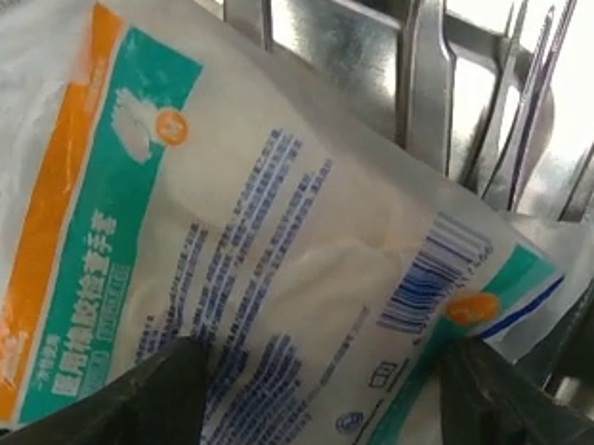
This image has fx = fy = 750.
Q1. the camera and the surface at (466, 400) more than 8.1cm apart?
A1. Yes

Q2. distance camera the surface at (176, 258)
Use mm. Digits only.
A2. 130

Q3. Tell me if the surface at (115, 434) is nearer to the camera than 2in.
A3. No

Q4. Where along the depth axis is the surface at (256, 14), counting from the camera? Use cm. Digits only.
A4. 15

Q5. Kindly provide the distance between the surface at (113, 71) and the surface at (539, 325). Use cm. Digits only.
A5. 9

